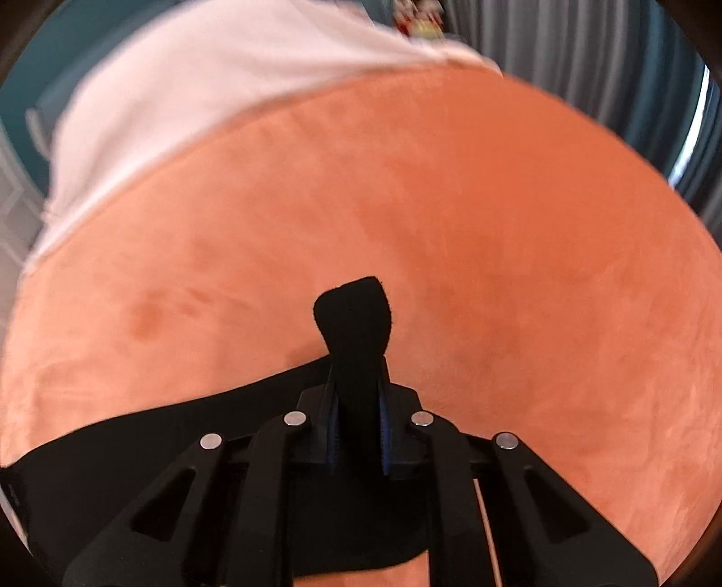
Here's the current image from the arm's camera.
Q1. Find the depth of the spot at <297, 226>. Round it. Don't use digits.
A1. twenty-three centimetres

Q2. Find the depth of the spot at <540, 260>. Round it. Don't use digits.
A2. eighteen centimetres

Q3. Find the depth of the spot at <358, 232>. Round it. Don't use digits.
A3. twenty-two centimetres

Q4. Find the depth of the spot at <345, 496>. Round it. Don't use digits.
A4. eleven centimetres

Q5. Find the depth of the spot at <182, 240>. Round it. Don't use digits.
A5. twenty-five centimetres

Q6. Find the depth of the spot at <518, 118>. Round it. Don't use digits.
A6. thirty-one centimetres

